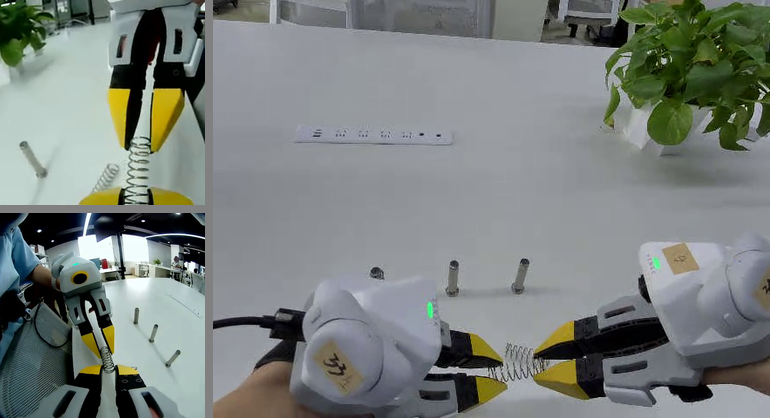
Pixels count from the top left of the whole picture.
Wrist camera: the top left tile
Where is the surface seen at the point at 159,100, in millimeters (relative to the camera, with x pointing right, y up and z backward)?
(42, 1, -126)

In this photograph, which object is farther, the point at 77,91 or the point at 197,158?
the point at 77,91

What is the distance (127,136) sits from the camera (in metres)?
0.14

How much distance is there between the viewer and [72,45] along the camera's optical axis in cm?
93.2

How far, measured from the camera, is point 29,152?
20.1 cm

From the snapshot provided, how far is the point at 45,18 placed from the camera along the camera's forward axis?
1.793ft

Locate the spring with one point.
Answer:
[137,164]

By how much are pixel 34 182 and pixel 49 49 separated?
0.87 meters

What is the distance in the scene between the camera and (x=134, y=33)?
15.4 centimetres

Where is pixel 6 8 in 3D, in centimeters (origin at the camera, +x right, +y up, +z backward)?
(-31.4, 29.3, -44.9)

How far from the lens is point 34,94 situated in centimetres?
46.0

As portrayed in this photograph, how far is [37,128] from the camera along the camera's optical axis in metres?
0.32

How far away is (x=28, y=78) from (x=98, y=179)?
1.570 ft

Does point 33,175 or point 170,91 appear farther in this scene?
point 33,175

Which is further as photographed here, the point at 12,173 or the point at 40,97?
the point at 40,97

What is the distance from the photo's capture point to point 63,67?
610 millimetres

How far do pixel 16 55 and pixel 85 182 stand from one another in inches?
18.20
